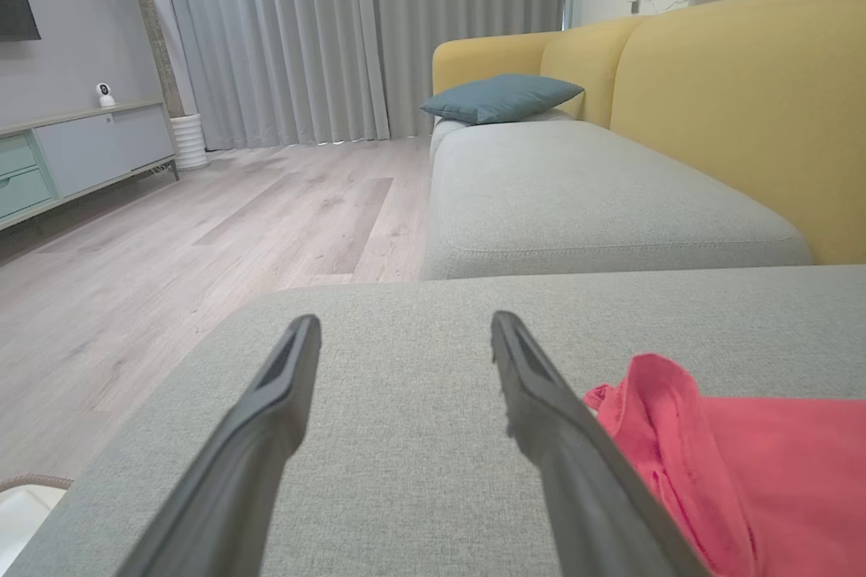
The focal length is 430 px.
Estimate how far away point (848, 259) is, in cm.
58.6
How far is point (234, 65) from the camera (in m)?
3.501
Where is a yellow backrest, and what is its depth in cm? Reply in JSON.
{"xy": [796, 86], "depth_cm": 66.3}
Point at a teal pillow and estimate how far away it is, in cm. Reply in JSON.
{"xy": [499, 99], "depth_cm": 158.7}
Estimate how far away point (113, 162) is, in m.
2.267
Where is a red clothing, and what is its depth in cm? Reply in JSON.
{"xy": [812, 488], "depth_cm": 18.1}
